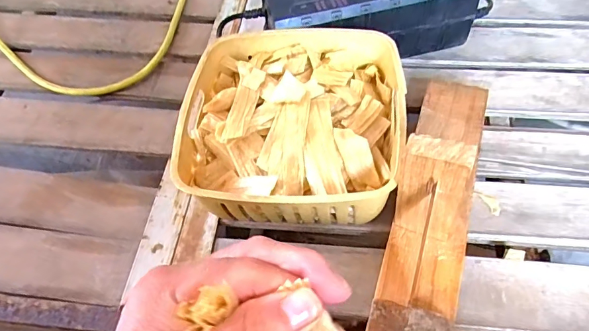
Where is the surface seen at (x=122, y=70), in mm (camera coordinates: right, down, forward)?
(-207, -114, 508)

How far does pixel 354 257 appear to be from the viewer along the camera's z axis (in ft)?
1.169

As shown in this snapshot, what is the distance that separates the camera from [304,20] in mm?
411

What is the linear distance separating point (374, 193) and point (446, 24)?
242mm

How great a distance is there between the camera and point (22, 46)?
538 mm

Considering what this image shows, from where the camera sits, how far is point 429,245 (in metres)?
0.334

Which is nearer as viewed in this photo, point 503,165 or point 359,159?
point 359,159

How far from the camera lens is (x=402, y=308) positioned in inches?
11.79

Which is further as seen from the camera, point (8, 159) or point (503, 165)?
point (8, 159)

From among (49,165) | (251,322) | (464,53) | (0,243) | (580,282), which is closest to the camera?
(251,322)

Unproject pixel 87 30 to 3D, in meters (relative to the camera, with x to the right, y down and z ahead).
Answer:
(-0.275, -0.179, 0.560)

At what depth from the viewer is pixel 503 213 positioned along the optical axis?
0.368 m

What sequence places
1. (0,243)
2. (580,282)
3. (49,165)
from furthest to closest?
(49,165)
(0,243)
(580,282)

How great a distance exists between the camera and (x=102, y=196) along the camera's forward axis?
418 millimetres

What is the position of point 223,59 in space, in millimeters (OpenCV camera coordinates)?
(-70, -104, 414)

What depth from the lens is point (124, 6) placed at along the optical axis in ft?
1.895

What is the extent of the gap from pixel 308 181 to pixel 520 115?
0.253 metres

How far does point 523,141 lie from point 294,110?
8.97 inches

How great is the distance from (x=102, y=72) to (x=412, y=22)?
0.363 m

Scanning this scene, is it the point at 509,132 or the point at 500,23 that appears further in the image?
the point at 500,23

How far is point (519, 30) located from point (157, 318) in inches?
20.12

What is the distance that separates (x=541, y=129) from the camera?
418 mm

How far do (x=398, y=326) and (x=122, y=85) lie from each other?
39.2 cm
